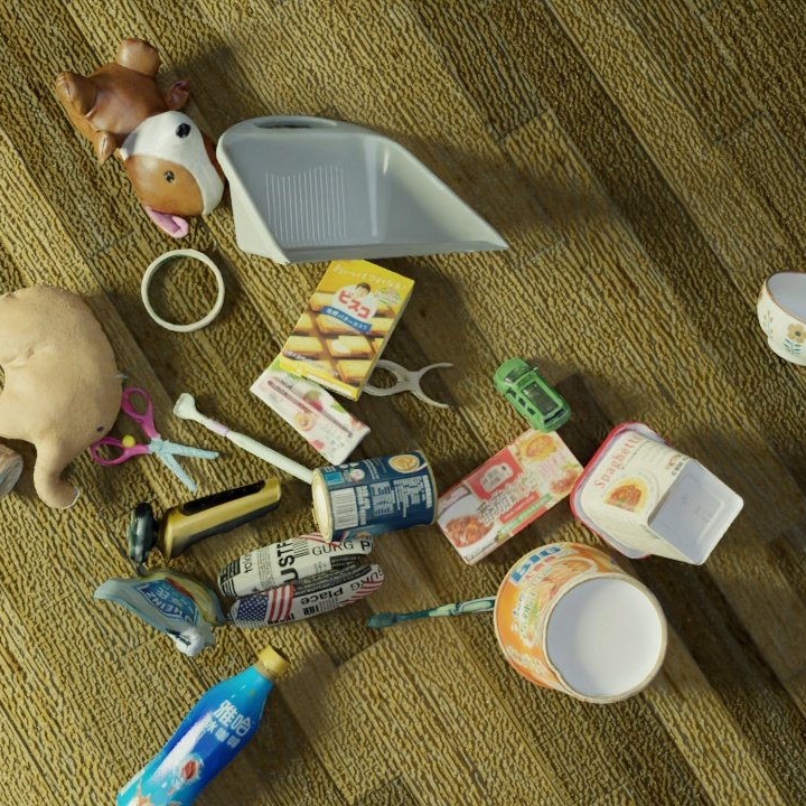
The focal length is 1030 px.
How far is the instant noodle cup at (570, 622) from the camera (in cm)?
98.6
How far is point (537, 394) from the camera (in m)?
1.020
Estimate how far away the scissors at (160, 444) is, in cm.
106.4
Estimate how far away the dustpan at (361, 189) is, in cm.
97.5
